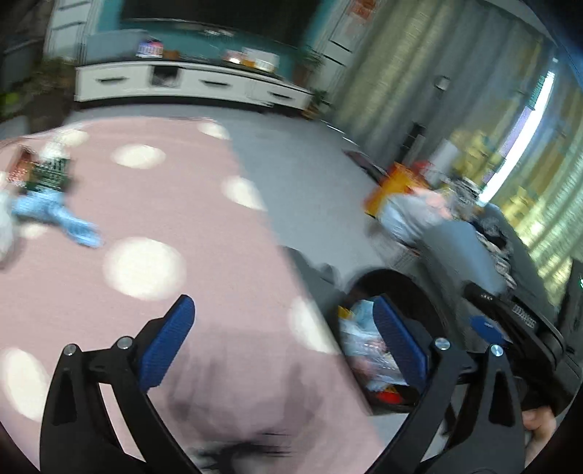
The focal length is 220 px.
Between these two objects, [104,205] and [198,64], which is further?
[198,64]

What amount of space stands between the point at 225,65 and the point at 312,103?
1.121 meters

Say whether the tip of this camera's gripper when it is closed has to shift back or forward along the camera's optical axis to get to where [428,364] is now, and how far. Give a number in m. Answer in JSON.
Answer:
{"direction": "back", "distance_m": 0.075}

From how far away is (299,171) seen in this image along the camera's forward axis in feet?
4.375

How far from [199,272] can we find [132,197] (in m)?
0.137

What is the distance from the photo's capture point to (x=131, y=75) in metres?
1.027

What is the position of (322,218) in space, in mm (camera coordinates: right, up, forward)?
(197, 80, 1096)

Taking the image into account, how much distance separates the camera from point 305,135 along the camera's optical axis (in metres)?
1.847

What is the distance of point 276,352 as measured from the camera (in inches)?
7.29

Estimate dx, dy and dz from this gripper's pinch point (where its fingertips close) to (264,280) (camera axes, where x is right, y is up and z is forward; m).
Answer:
(-0.019, -0.015, 0.104)

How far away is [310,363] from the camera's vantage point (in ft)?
0.617

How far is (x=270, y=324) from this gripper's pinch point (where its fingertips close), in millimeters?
89

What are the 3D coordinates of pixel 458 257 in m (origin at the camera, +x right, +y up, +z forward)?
(0.568, -0.076, 0.554)

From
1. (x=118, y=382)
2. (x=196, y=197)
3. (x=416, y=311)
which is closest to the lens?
(x=118, y=382)

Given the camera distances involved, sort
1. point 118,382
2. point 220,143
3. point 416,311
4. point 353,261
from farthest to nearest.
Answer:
point 353,261 > point 220,143 > point 416,311 > point 118,382

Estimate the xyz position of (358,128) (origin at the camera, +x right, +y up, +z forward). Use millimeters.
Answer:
(845, 1187, 2208)

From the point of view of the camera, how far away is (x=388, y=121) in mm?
1873

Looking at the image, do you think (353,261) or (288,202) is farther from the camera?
(288,202)

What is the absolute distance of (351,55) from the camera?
1.867m

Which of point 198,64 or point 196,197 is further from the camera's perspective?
point 198,64

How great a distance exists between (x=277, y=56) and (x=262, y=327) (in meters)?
2.310

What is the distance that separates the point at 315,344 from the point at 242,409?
9.8 cm

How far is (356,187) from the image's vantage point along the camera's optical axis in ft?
4.928

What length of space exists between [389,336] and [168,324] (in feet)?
0.311

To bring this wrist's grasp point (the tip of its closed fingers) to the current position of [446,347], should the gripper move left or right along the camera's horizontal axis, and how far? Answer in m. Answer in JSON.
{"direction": "right", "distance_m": 0.059}

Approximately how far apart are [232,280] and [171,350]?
0.144 meters

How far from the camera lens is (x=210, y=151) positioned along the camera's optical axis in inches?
14.16
